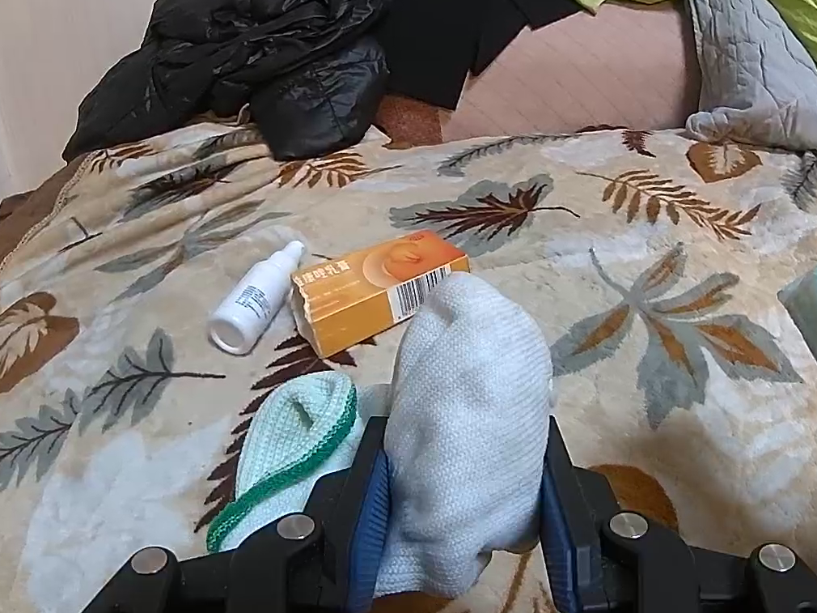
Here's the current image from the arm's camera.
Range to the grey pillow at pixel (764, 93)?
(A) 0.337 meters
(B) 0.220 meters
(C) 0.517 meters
C

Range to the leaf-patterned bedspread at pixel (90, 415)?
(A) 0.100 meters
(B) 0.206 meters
B

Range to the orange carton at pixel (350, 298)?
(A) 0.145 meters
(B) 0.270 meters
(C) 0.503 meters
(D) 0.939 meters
B

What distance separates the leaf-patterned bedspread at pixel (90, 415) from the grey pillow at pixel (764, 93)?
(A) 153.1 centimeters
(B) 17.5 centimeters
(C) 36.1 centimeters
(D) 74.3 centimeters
D

